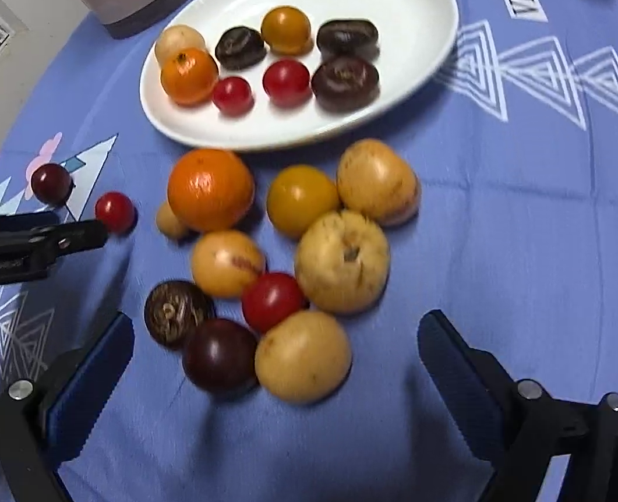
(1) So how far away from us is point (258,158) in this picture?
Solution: approx. 9 in
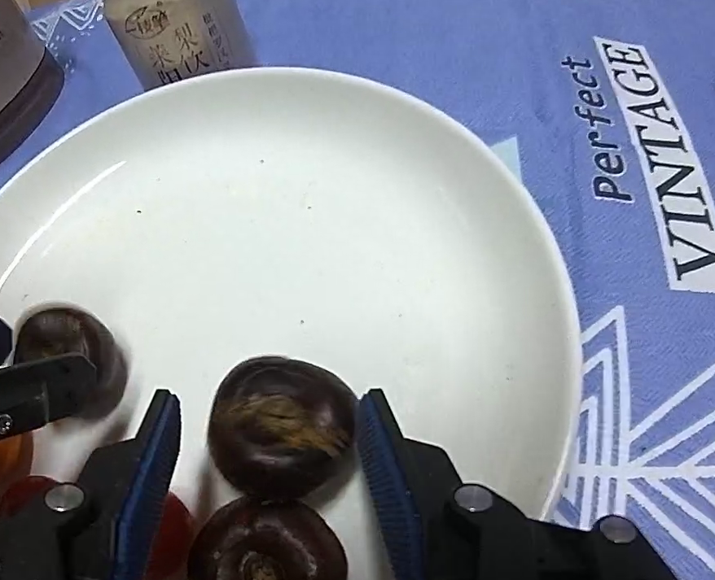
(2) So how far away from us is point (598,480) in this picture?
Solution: approx. 6 in
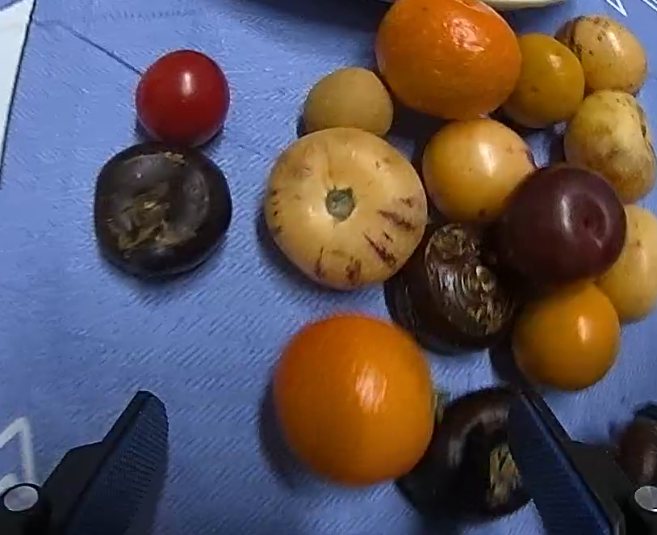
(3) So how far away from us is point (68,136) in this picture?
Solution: approx. 6 in
